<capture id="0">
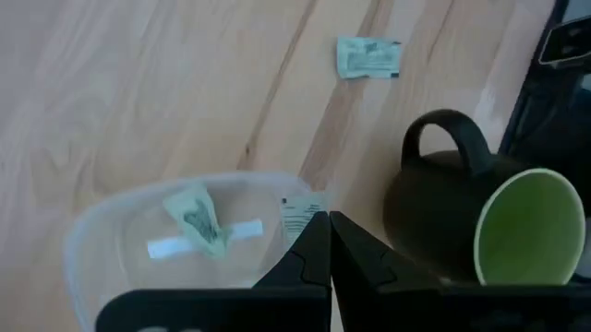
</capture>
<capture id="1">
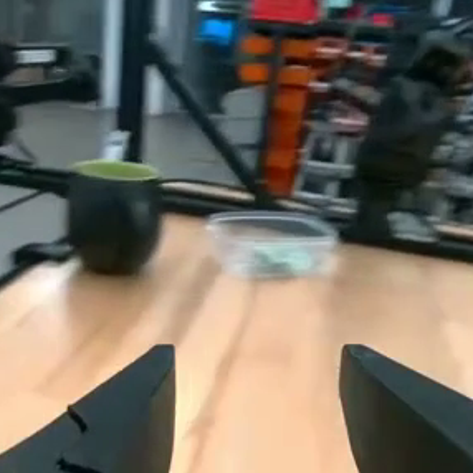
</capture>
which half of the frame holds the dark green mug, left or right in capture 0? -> right
